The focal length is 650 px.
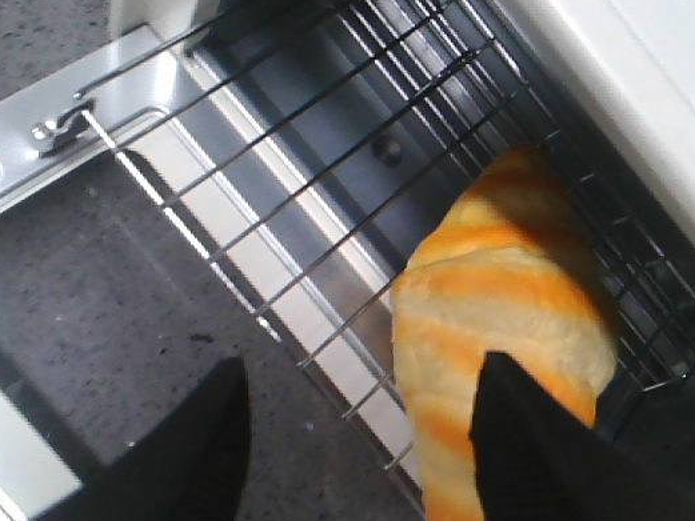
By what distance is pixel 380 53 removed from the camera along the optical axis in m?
0.296

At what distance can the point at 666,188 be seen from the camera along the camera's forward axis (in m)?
0.133

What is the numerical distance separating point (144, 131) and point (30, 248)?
0.080 metres

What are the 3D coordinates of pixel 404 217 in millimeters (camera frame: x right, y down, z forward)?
(25, -19, 283)

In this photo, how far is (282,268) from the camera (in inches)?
10.15

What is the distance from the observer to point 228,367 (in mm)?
108

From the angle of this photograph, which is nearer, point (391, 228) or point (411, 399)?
point (411, 399)

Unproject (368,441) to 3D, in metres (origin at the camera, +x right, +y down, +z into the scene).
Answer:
(0.009, 0.071, 0.262)

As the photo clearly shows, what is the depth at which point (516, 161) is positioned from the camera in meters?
0.228

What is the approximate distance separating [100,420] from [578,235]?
0.622 ft

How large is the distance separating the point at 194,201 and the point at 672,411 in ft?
0.741

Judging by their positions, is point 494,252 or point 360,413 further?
point 360,413

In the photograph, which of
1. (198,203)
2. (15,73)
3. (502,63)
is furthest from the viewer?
(502,63)

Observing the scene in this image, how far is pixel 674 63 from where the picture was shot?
124mm

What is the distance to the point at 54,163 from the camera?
236 mm

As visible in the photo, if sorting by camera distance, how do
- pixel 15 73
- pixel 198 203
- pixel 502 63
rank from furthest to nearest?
pixel 502 63, pixel 15 73, pixel 198 203

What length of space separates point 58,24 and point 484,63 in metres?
0.196

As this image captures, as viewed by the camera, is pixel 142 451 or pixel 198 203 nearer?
pixel 142 451

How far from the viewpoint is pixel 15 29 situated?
10.80 inches

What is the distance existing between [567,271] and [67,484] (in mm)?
171

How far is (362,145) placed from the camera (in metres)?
0.284

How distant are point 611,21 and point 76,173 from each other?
8.74 inches

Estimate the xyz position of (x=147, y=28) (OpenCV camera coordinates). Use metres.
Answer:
(-0.077, -0.090, 0.253)
